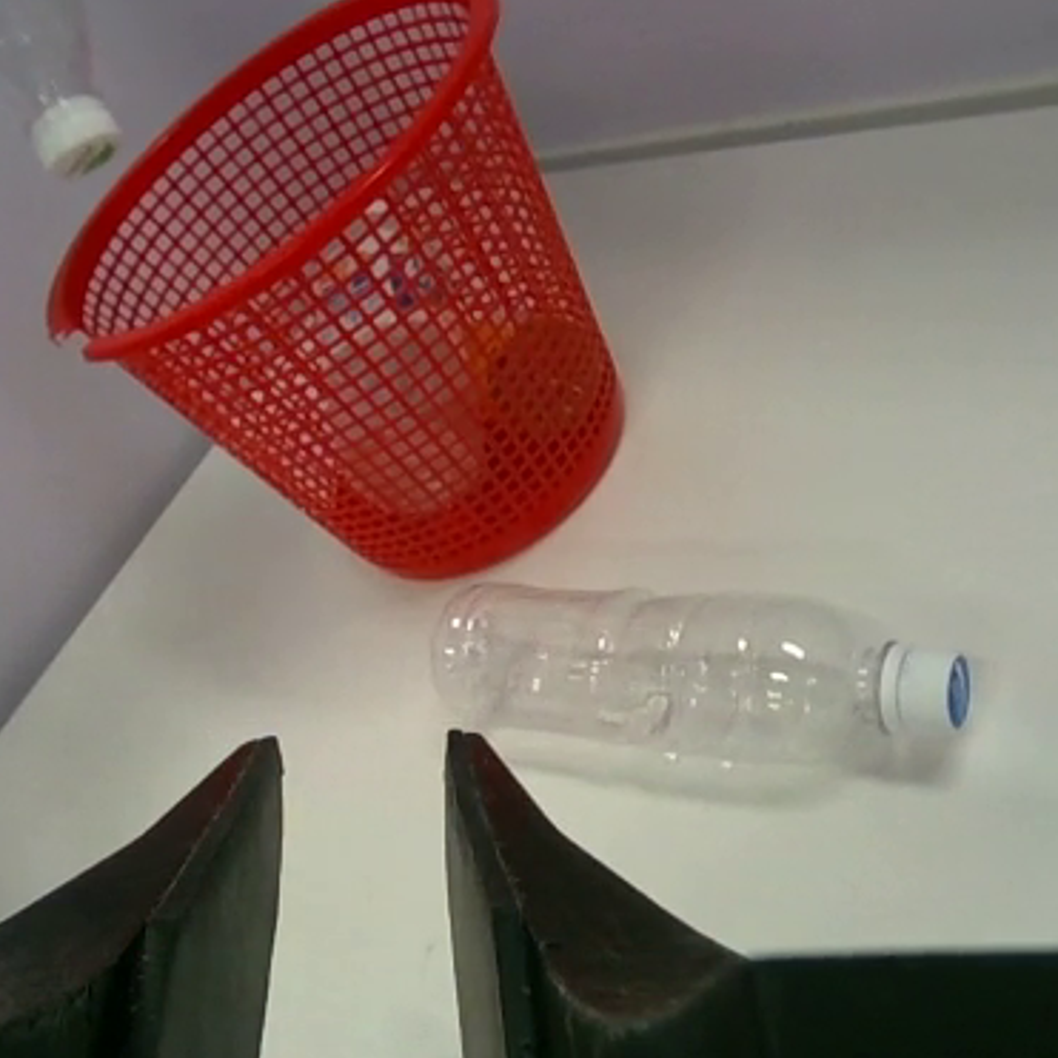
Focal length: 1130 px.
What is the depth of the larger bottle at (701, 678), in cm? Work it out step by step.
Real size ≈ 6.6 cm
Endpoints: (697, 755), (707, 598)
Apparent size = sqrt((707 - 697)^2 + (755 - 598)^2) = 157 px
Depth = focal length * real size / apparent size = 1130 * 6.6 / 157 = 47.5 cm
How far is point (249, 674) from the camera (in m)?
0.652
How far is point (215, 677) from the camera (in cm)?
67.1
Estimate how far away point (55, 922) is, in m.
0.087
